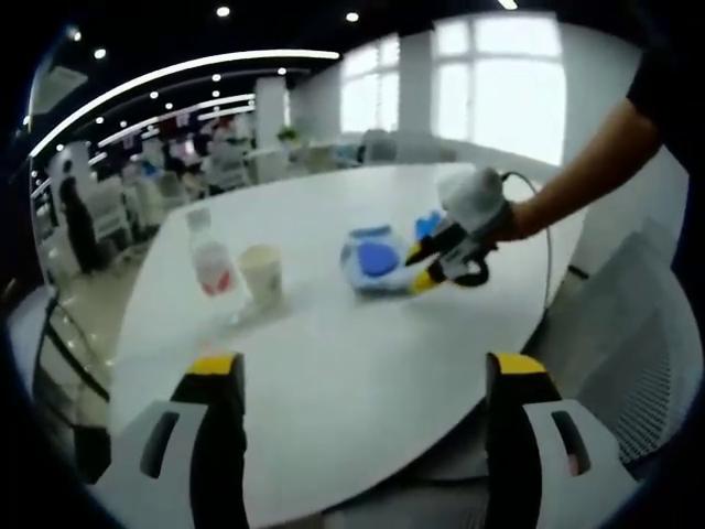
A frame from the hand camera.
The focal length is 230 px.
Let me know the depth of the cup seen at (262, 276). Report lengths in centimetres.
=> 30.5 cm
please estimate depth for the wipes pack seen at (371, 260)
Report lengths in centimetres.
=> 43.4 cm
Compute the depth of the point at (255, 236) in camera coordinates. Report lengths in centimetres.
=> 55.3 cm
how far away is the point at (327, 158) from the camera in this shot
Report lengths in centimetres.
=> 298.7 cm
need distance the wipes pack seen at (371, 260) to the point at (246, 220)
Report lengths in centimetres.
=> 44.9 cm
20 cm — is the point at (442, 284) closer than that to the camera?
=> No
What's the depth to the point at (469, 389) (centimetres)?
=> 21.8 cm
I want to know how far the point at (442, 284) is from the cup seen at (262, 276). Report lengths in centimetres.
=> 29.0 cm
